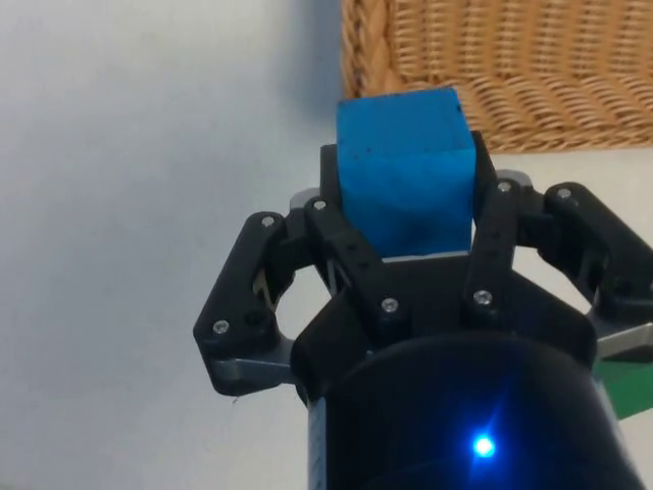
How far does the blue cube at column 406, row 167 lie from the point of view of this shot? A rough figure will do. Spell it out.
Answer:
one hundred eighty-eight millimetres
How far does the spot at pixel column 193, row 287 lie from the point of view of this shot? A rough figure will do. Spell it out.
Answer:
four hundred seventy-six millimetres
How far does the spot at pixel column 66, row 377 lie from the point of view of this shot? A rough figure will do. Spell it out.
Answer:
five hundred sixteen millimetres
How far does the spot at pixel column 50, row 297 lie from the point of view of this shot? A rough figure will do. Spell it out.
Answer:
four hundred seventy-three millimetres
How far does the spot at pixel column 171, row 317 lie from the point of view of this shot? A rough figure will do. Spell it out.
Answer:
four hundred ninety millimetres
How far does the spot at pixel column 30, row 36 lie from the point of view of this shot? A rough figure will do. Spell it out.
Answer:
three hundred seventy-two millimetres
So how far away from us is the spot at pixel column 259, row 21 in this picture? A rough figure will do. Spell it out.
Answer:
three hundred seventy-six millimetres
